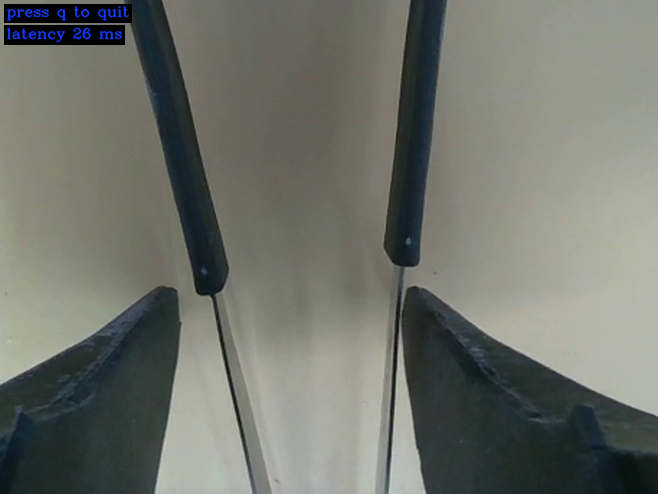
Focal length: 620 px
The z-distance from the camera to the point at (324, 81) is 15 centimetres.
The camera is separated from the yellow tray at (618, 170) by 16 centimetres.
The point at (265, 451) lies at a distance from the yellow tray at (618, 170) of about 11 centimetres.
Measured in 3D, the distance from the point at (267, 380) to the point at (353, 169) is 6 centimetres.
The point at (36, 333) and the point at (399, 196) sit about 10 centimetres from each other.
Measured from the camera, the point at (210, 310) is 15 centimetres away.
